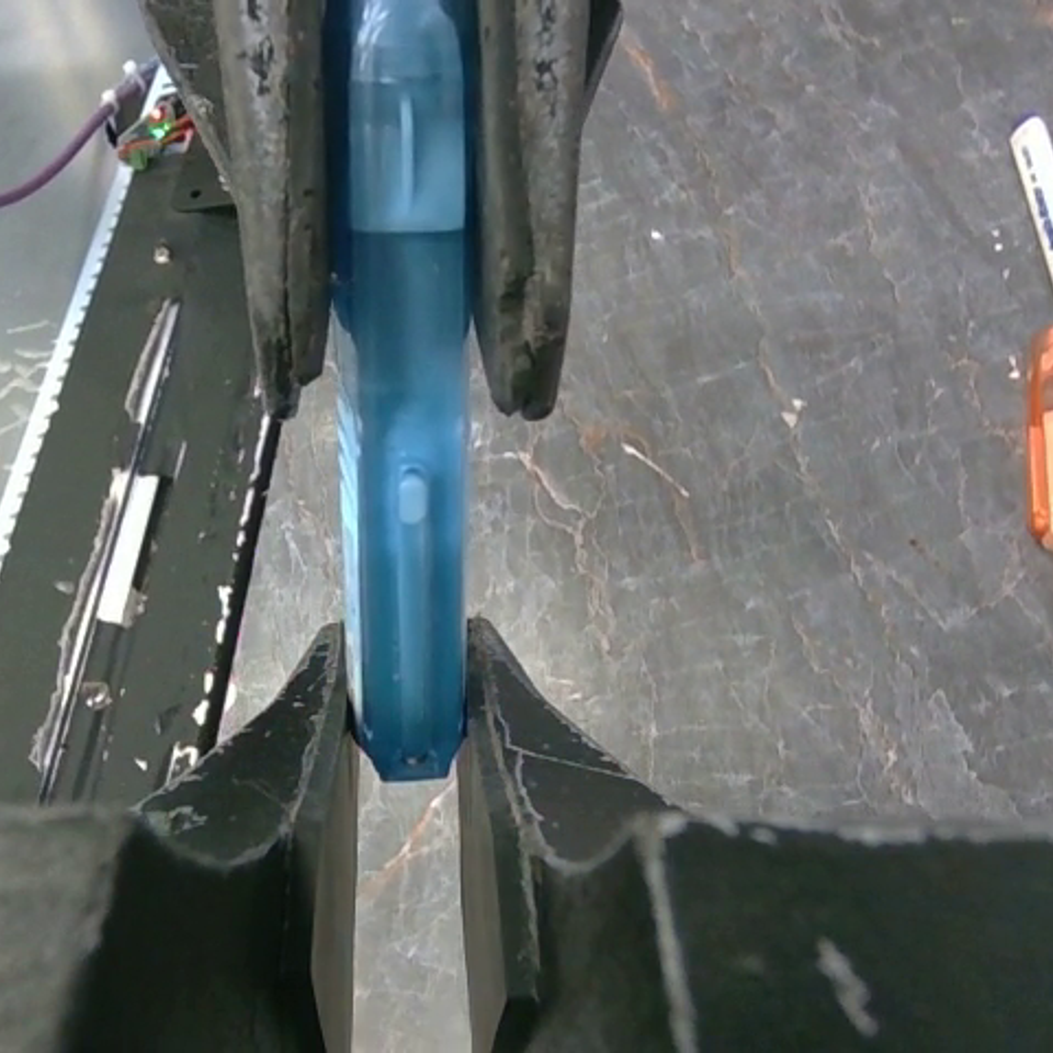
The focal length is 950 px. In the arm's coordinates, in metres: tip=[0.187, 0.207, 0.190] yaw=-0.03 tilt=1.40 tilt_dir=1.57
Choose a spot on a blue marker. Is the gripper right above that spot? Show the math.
Blue marker: at (369, 121)
Going straight down, the gripper lands at: (542, 852)
Offset right in the picture: about 0.017 m, ignoring height (the point only appears left of the landing spot because of the viewpoint)
Offset up in the picture: about 0.010 m
Picture right, in the arm's axes = (cos(yaw), sin(yaw)) = (cos(-0.03), sin(-0.03)) = (1.000, -0.030)
Picture up, in the arm's axes = (-sin(yaw), cos(yaw)) = (0.030, 1.000)
Move = offset right * picture right + offset up * picture up = 0.017 * (1.000, -0.030) + 0.010 * (0.030, 1.000) = (0.017, 0.009) m
New position = tip + move = (0.187, 0.207) + (0.017, 0.009) = (0.204, 0.216) m
Distance to move = sqrt(0.017^2 + 0.009^2) = 0.019 m
Lined up (within 0.02 m)? 0.019 < 0.02, so yes
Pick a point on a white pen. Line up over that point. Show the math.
White pen: at (1043, 180)
Going straight down, the gripper lands at: (542, 852)
Offset right in the picture: about 0.213 m
Offset up in the picture: about 0.237 m
Picture right, in the arm's axes = (cos(yaw), sin(yaw)) = (cos(-0.03), sin(-0.03)) = (1.000, -0.030)
Picture up, in the arm's axes = (-sin(yaw), cos(yaw)) = (0.030, 1.000)
Move = offset right * picture right + offset up * picture up = 0.213 * (1.000, -0.030) + 0.237 * (0.030, 1.000) = (0.220, 0.231) m
New position = tip + move = (0.187, 0.207) + (0.220, 0.231) = (0.407, 0.438) m
Distance to move = sqrt(0.220^2 + 0.231^2) = 0.319 m
Lined up already (within 0.02 m)? 0.319 >= 0.02, so no
